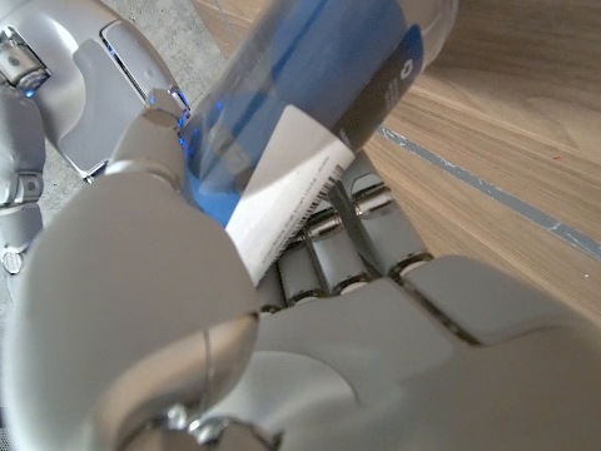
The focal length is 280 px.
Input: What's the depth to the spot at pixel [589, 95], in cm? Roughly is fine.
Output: roughly 17 cm
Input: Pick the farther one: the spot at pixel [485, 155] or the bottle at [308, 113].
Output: the spot at pixel [485, 155]
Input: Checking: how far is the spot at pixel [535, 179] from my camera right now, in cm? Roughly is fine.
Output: roughly 23 cm
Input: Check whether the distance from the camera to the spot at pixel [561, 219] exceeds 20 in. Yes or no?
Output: no
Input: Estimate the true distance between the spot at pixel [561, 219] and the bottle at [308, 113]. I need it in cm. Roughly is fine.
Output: roughly 24 cm
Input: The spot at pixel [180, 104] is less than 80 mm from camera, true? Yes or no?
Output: no
